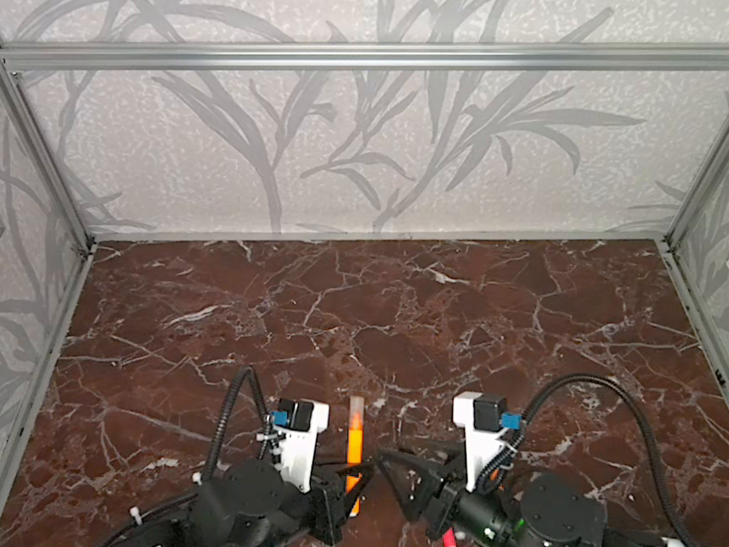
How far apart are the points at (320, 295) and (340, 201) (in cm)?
20.0
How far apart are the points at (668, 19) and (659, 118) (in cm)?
18.2
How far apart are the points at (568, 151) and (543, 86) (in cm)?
15.3
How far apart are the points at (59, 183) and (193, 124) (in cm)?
27.8
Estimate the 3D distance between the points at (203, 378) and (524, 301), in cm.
58.9
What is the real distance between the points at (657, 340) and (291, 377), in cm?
63.8
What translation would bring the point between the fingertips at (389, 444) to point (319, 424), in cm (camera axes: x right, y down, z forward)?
-7.5, -2.8, -3.1
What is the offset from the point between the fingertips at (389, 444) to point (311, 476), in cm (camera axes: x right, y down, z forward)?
-8.3, 2.1, -4.8
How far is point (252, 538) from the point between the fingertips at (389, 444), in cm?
18.8
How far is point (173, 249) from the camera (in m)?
1.23
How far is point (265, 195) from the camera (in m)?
1.21
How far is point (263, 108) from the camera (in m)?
1.07
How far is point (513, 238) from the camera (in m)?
1.25
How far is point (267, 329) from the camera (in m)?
1.10
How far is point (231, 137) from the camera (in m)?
1.10
